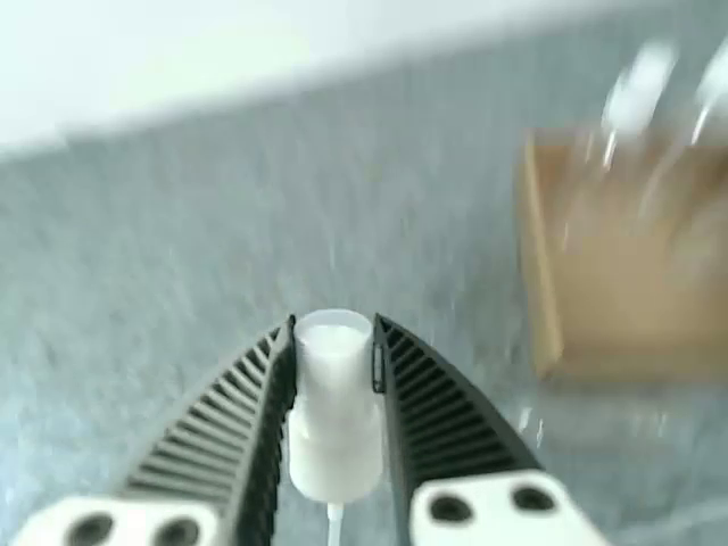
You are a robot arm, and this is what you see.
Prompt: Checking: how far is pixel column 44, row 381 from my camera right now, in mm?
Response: Somewhere near 421 millimetres.

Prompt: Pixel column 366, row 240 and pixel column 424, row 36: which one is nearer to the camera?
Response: Pixel column 366, row 240 is in front.

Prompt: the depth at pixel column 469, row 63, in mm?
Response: Maybe 526 millimetres.

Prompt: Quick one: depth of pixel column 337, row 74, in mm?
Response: It's 542 millimetres away.

